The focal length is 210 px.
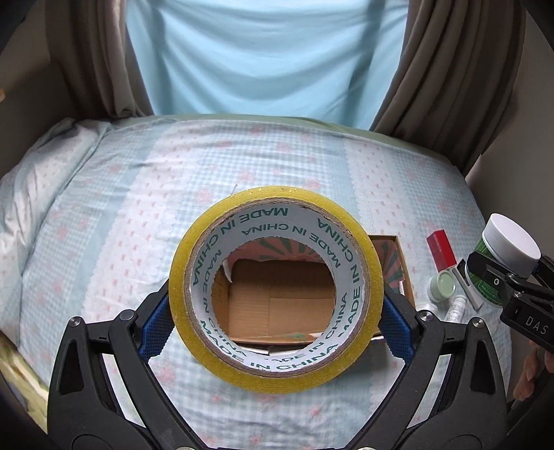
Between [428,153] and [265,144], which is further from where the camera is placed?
[428,153]

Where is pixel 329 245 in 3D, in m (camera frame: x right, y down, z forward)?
(0.027, 0.017, 0.107)

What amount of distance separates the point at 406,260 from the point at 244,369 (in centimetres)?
47.6

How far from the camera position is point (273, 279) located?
37.9 cm

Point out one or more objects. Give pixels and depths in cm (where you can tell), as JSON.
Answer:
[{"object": "small white bottle", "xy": [457, 308]}, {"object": "yellow tape roll", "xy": [277, 363], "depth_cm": 7.4}, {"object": "pillow", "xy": [42, 194]}, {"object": "jar", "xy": [509, 249]}, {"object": "open cardboard box", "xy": [402, 263], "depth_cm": 31.2}]

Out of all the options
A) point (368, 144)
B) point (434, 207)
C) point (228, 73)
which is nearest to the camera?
point (434, 207)

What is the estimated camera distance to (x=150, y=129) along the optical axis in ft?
2.047

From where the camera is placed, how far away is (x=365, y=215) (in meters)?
0.486

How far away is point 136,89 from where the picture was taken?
2.420 feet

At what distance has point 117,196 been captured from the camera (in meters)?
0.462

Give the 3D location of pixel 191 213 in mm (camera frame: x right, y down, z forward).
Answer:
(-190, 4, 453)

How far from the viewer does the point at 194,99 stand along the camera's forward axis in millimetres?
878

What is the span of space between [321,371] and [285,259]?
12.88 inches

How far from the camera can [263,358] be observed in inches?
3.14

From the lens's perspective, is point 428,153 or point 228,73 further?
point 228,73

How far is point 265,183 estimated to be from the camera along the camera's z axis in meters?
0.522

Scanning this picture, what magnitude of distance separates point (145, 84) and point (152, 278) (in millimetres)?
975

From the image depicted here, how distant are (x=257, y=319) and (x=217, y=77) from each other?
0.942m
